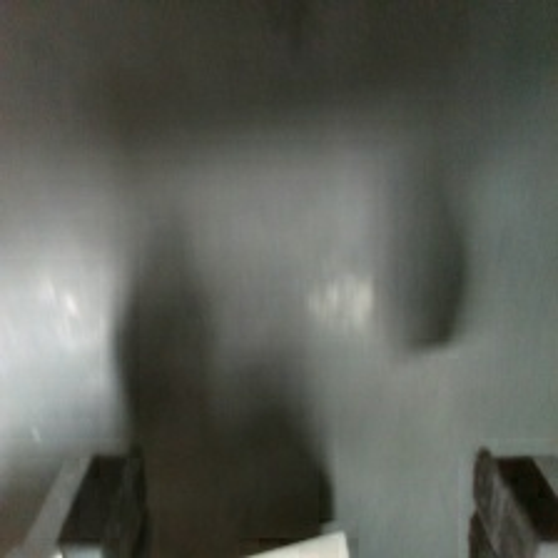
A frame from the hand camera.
The distance from the camera to the spot at pixel (526, 242) is nine centimetres.
Looking through the camera, the spot at pixel (305, 447) is about ten centimetres away.
From where the picture was taken, the spot at pixel (110, 424) is about nine centimetres away.
Relative to the camera, the spot at pixel (46, 212) sits at a depth of eight centimetres.
